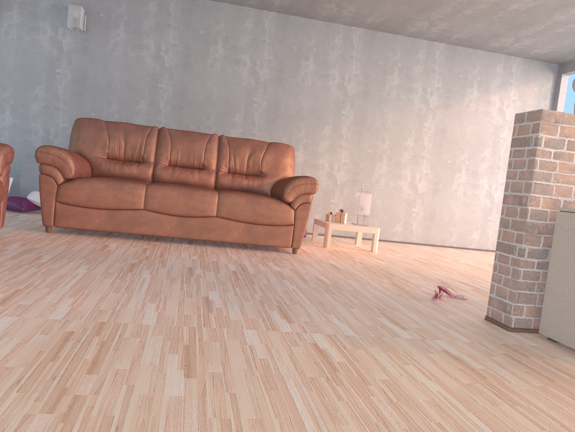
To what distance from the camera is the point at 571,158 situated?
2.36 meters

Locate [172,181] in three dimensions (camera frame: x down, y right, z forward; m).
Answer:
(-0.30, -1.03, 4.45)

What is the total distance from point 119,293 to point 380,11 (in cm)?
425

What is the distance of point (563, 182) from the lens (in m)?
2.37

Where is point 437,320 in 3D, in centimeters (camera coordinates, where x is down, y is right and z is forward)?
(51, 73, 244)

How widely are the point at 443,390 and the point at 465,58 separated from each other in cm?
546

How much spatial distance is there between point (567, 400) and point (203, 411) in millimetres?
1159

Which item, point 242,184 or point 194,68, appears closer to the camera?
point 242,184

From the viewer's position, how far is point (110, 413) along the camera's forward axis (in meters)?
1.17

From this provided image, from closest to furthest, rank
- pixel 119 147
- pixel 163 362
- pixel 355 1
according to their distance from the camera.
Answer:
pixel 163 362 → pixel 119 147 → pixel 355 1

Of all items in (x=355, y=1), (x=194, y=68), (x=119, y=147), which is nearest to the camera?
(x=119, y=147)

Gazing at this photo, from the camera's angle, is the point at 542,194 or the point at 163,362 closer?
the point at 163,362

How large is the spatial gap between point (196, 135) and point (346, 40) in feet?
7.61

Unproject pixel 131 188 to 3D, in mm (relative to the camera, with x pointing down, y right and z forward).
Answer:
(-213, -1200, 3822)

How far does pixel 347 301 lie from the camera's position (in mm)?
2627

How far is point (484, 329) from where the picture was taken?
2.35m

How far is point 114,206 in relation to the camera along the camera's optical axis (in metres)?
3.80

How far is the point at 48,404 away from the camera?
1175 millimetres

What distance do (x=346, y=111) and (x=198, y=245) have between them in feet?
9.12

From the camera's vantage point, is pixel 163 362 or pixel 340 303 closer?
pixel 163 362

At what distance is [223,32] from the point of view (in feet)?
18.2

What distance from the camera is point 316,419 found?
1.25 m

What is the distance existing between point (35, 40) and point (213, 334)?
4689mm
